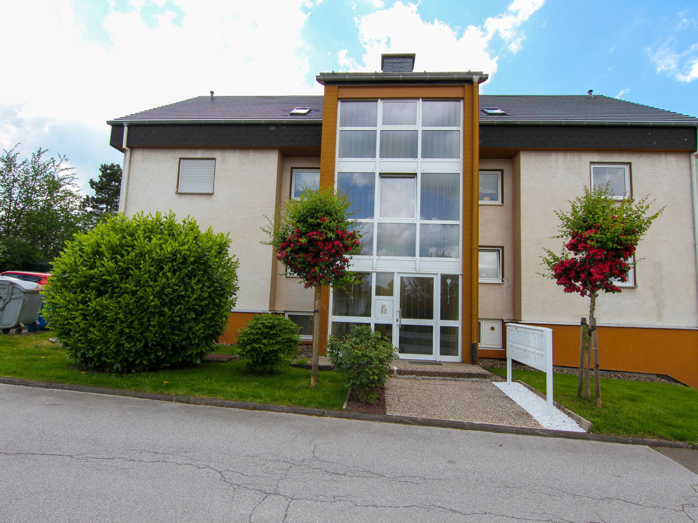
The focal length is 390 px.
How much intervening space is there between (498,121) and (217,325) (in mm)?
9541

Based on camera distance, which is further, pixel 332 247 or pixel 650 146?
pixel 650 146

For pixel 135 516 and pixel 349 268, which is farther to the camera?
pixel 349 268

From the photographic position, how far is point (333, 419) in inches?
228

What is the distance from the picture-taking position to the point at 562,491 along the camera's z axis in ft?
12.6

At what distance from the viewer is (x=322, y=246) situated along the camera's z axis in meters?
6.80

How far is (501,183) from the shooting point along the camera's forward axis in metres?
12.3

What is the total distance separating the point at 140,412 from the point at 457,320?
740 centimetres

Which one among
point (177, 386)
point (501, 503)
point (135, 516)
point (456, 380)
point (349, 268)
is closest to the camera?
point (135, 516)

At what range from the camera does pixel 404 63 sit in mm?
13203

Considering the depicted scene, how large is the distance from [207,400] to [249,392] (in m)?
0.67

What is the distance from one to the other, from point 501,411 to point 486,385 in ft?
5.87

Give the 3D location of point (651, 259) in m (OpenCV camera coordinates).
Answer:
(8.56, -0.06, 11.04)

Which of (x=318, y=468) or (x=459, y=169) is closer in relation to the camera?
(x=318, y=468)

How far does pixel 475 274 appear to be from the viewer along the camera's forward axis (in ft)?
33.2

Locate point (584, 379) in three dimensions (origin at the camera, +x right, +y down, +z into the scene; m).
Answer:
(5.12, 2.57, 8.49)

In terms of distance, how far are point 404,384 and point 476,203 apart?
17.2 ft

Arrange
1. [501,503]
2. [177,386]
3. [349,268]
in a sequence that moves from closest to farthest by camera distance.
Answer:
[501,503], [177,386], [349,268]

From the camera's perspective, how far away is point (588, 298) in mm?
10906

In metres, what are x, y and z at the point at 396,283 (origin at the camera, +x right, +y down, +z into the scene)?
(1.26, 0.59, 10.34)

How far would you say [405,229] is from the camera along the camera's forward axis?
417 inches

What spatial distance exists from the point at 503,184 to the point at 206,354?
9852 mm

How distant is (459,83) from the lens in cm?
1083
